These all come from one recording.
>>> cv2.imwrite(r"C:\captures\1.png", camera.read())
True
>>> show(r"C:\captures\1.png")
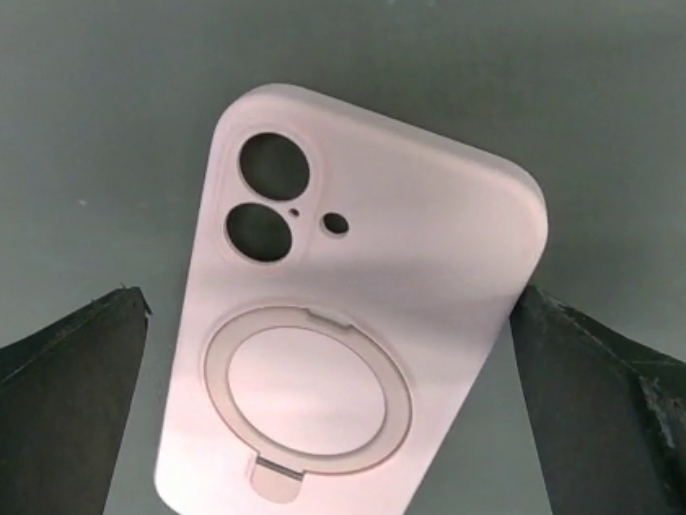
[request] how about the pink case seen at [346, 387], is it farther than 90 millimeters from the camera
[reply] Yes.
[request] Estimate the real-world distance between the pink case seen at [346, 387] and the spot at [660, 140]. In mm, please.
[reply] 91
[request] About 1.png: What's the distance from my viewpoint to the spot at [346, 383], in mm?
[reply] 163
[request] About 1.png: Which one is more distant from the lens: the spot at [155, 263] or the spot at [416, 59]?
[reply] spot at [155, 263]
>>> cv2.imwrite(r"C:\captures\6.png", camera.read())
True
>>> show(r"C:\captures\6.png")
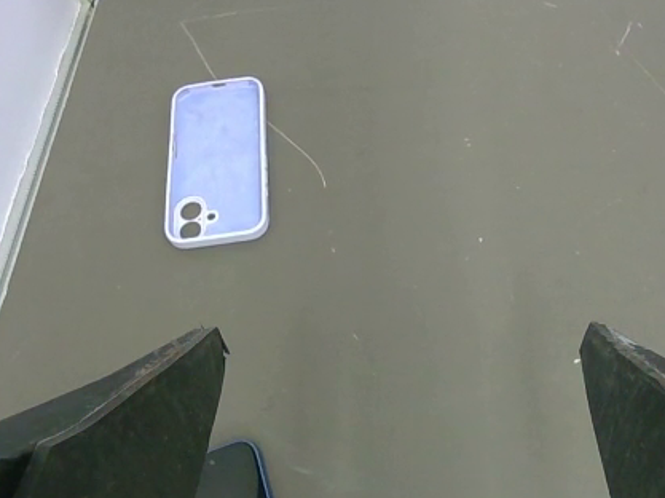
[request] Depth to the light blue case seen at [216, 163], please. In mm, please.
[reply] 503
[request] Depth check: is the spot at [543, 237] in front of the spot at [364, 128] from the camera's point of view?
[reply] Yes.
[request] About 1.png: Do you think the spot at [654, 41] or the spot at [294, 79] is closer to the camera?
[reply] spot at [654, 41]
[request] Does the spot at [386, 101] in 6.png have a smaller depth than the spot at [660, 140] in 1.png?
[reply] No.
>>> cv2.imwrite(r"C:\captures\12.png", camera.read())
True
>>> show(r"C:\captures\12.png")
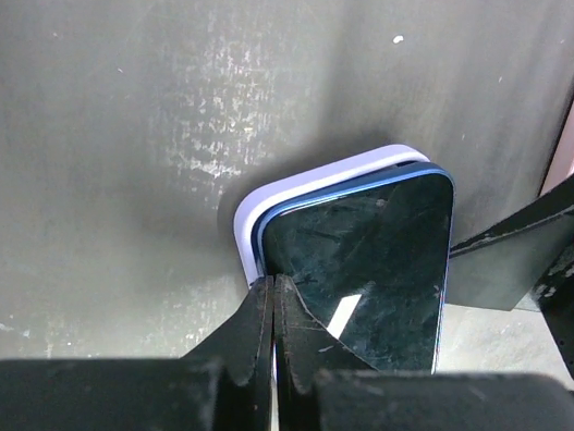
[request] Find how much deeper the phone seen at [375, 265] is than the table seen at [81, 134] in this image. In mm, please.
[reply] 45
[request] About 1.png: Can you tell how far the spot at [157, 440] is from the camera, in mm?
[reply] 212
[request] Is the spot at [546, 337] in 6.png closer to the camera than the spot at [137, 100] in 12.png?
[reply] No.
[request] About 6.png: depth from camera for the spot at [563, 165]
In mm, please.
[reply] 453
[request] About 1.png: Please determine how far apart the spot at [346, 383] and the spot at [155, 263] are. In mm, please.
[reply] 61
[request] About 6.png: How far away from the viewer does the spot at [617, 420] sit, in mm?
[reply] 117
